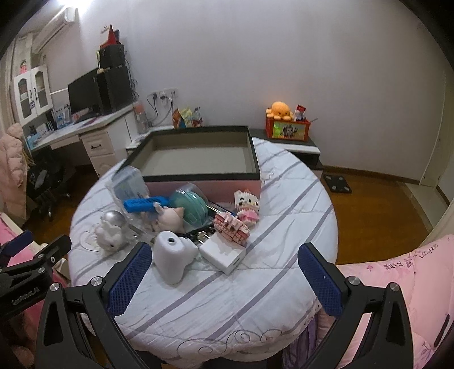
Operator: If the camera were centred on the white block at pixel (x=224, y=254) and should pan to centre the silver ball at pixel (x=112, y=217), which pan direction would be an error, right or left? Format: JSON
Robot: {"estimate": "right"}
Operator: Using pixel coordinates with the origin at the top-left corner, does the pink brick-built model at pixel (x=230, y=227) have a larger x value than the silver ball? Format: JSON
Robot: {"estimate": "yes"}
